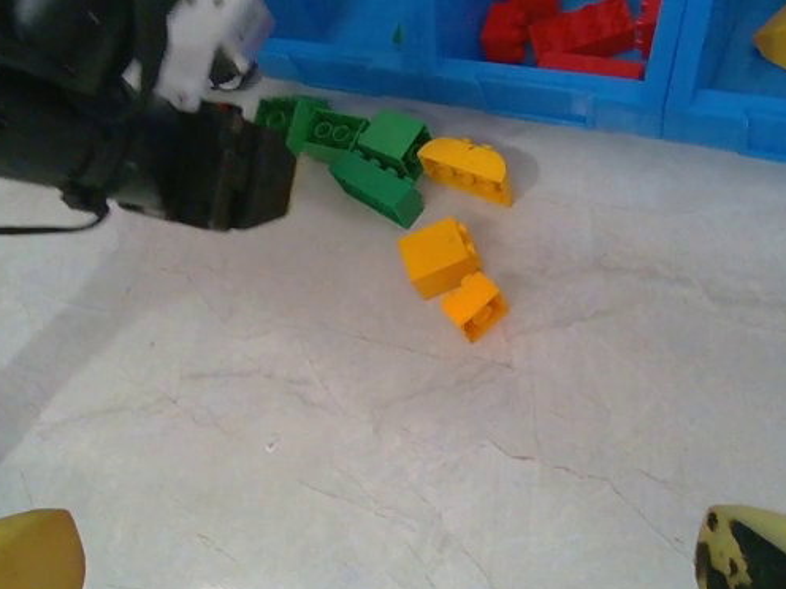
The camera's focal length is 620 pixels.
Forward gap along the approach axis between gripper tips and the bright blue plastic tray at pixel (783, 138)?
About 26.2 centimetres along the axis.
